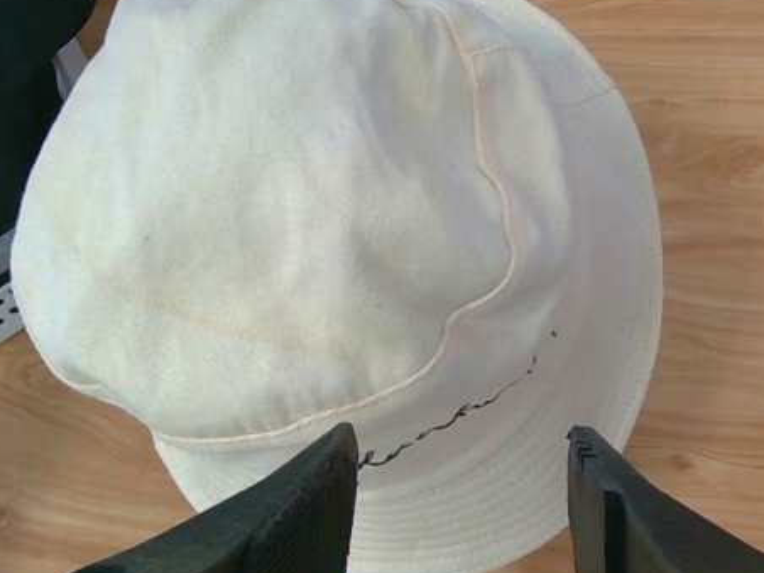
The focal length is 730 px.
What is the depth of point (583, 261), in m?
0.257
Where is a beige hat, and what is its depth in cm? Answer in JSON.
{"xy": [338, 225], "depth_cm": 17.9}
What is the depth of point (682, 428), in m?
0.408
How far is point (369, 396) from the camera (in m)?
0.194
